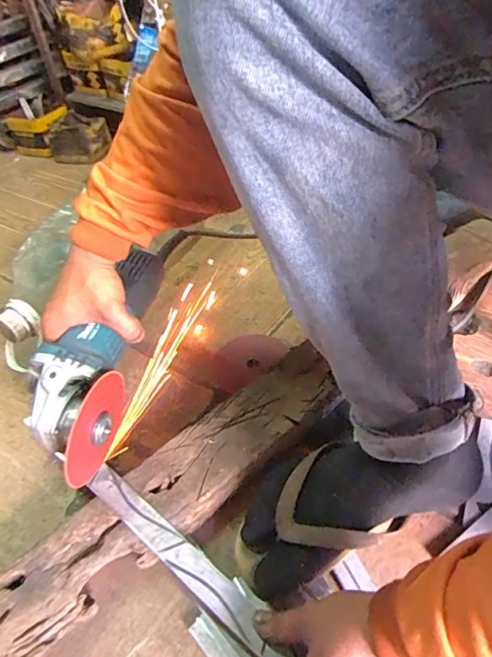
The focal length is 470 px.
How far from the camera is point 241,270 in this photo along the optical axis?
74.2 cm

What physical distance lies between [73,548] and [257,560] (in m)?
0.159

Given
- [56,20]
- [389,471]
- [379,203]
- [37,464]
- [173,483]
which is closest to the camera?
[379,203]

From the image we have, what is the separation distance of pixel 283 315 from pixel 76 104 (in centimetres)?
85.4

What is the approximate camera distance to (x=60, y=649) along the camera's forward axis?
0.388 m

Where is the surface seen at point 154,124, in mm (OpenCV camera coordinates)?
(-77, -172, 400)

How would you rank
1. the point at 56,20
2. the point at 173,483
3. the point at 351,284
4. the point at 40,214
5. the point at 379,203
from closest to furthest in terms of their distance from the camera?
the point at 379,203, the point at 351,284, the point at 173,483, the point at 40,214, the point at 56,20

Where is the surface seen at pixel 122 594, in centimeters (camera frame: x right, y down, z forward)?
(-10.9, 23.4, 41.5)

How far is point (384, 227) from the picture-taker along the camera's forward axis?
257 millimetres

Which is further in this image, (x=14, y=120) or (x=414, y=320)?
(x=14, y=120)

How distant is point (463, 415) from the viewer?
0.356 m

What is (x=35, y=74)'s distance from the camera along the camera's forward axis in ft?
3.853

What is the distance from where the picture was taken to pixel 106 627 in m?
0.397

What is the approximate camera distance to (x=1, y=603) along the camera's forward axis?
37.8cm

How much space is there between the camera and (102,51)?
101.8 centimetres

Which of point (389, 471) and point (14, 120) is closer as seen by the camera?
point (389, 471)

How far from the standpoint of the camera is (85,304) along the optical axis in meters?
0.457

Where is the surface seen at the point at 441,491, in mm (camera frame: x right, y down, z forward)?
(166, 138, 400)

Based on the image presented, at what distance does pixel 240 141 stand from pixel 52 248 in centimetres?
42.2

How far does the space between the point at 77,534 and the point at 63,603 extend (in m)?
0.053

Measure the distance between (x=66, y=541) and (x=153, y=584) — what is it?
8.5 cm

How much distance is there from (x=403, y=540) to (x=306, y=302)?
263 millimetres

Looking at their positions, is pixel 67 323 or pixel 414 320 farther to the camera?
pixel 67 323
